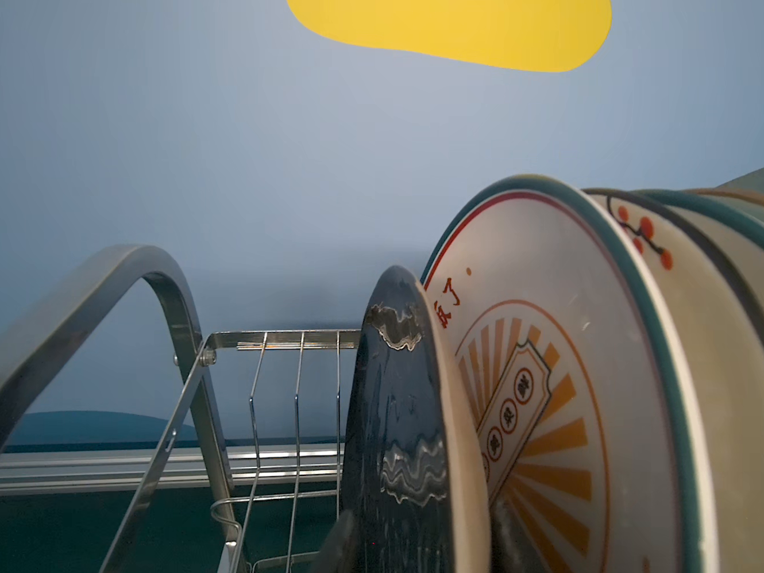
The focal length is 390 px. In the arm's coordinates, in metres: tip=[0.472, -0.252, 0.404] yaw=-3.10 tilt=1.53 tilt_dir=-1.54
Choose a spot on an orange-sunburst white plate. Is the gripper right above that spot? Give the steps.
Orange-sunburst white plate: at (551, 314)
Going straight down, the gripper lands at: (424, 510)
Gap right in the picture ≈ 0.035 m
Gap up in the picture ≈ 0.042 m
Picture right, in the arm's axes = (cos(yaw), sin(yaw)) = (cos(-3.10), sin(-3.10)) = (-0.999, -0.042)
Picture up, in the arm's axes = (-sin(yaw), cos(yaw)) = (0.042, -0.999)
Move = gap right * picture right + gap up * picture up = 0.035 * (-0.999, -0.042) + 0.042 * (0.042, -0.999) = (-0.033, -0.043) m
Target = tip + move = (0.472, -0.252) + (-0.033, -0.043) = (0.439, -0.295) m
Distance to move = sqrt((-0.033)^2 + (-0.043)^2) = 0.054 m
Lined up (within 0.02 m)? 0.054 >= 0.02, so no
